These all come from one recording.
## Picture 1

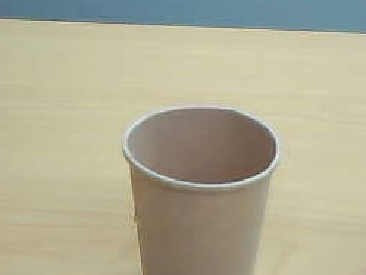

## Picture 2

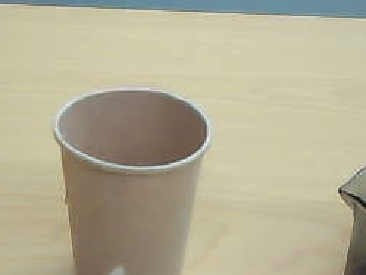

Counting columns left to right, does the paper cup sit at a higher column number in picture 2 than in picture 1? No
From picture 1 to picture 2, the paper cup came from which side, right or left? Right
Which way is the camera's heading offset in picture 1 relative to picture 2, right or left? Left
